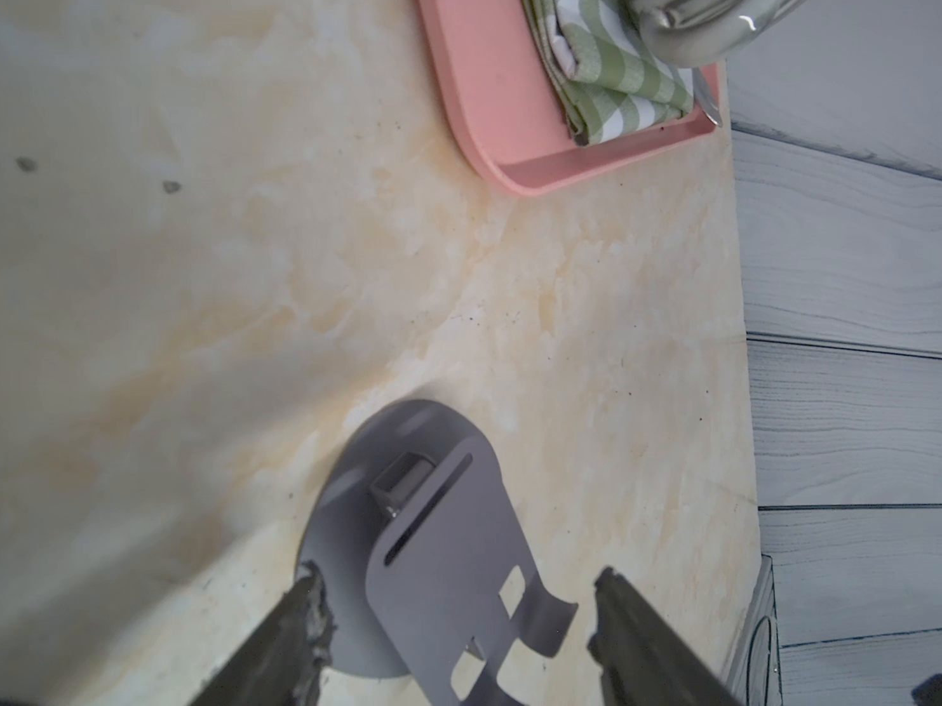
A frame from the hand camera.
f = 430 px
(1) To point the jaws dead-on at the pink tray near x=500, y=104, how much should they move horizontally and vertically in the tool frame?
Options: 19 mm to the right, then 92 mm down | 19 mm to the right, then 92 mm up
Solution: 19 mm to the right, then 92 mm up
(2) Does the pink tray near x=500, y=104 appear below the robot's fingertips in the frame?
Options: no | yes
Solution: no
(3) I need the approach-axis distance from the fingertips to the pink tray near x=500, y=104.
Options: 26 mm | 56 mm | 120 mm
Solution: 120 mm
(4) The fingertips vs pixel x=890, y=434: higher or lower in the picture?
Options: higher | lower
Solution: lower
